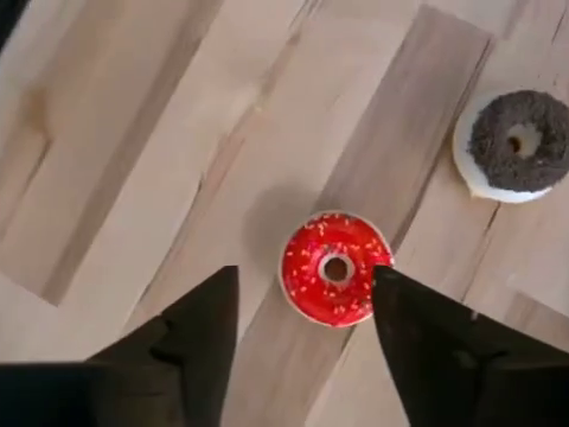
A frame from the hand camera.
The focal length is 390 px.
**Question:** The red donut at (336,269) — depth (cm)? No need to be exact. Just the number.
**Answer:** 18

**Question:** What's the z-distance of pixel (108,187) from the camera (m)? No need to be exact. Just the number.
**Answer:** 0.20

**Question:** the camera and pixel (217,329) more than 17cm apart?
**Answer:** no

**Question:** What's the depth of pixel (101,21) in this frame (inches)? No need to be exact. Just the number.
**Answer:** 8

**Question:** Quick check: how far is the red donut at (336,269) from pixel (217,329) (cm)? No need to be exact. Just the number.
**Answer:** 11

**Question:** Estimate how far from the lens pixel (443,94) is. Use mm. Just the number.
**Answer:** 188

